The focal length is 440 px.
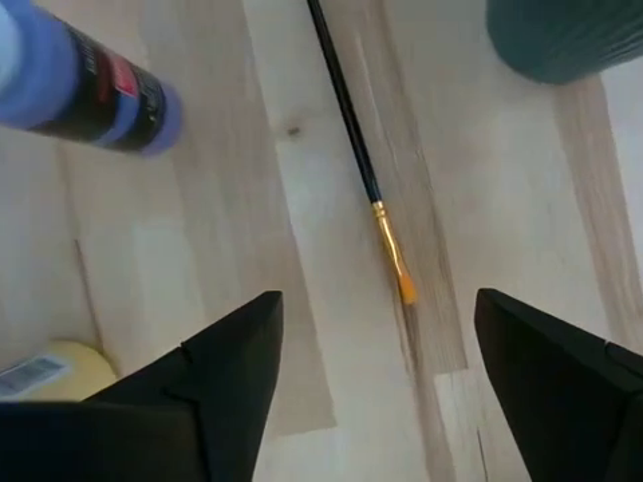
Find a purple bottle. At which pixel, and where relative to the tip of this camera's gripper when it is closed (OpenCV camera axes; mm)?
(70, 81), offset (-85, -61, 12)

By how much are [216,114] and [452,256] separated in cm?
11.3

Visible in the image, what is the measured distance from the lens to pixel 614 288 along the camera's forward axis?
0.165 meters

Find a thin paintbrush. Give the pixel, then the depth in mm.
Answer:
(358, 147), 174 mm

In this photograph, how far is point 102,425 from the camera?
0.039 metres

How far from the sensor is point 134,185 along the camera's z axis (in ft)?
0.621

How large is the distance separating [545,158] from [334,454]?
15.1cm

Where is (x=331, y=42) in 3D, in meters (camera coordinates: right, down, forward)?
(0.004, -0.080, 0.173)

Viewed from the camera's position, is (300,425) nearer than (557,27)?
No

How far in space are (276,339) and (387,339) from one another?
9.4 cm

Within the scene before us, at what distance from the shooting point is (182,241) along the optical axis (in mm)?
188

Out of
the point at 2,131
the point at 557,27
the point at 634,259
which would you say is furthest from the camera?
the point at 2,131

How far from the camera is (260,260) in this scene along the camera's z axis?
18.4 centimetres

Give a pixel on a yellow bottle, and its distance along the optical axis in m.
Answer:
(15, 382), 0.158 m

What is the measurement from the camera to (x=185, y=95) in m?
0.184

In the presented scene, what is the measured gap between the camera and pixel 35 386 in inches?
6.28

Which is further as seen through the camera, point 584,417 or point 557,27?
point 557,27

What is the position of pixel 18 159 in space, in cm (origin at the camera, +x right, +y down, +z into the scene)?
(-13.1, -3.5, 19.6)

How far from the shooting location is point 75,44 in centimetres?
12.3

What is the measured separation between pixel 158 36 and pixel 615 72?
185 mm
